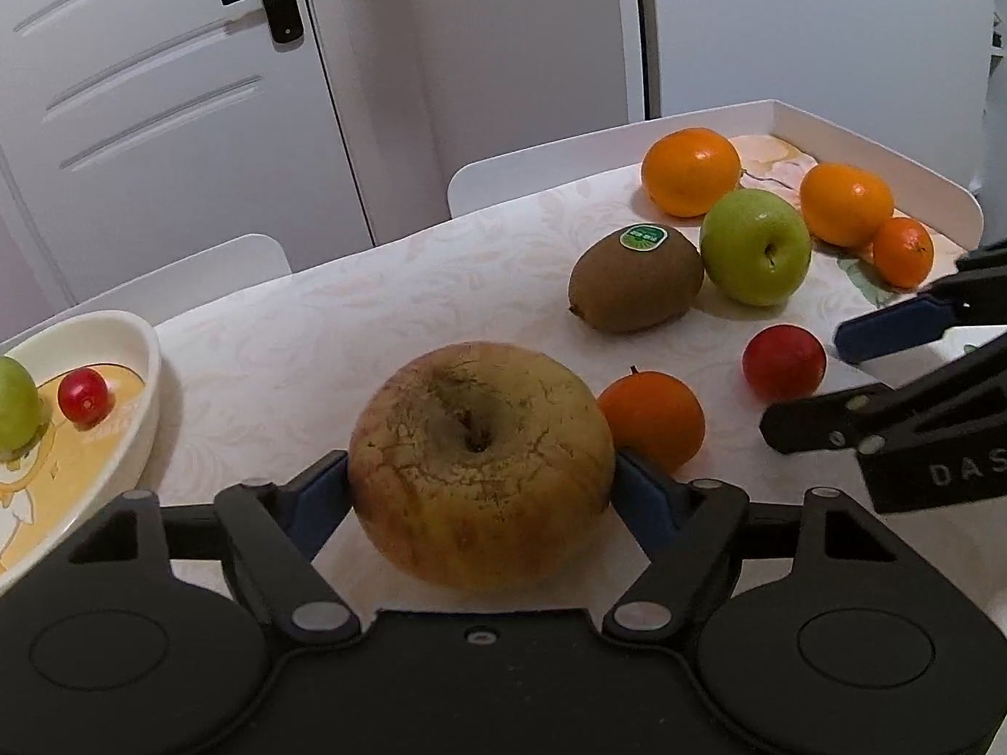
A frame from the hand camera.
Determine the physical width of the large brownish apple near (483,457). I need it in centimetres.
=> I'd put it at 6.5 cm.
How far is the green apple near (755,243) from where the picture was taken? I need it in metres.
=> It's roughly 0.212 m from the lens.
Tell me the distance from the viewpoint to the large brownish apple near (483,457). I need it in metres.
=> 0.124 m, roughly.
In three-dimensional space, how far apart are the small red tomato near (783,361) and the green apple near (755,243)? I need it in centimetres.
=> It's about 5.9 cm.
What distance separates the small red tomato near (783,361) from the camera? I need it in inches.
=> Its depth is about 7.1 in.
